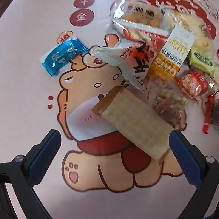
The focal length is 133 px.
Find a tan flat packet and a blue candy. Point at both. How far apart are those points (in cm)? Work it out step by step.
Tan flat packet: at (133, 120), depth ≈ 17.8 cm
Blue candy: at (62, 54), depth ≈ 19.4 cm
Offset in the image plane ≈ 14.7 cm
Depth offset = 19.4 - 17.8 = 1.6 cm
Distance = sqrt(offset in the image plane^2 + depth offset^2) = sqrt(14.7^2 + 1.6^2) = 14.8 cm
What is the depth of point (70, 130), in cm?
18.3
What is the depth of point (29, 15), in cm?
25.7
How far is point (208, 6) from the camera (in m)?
0.319
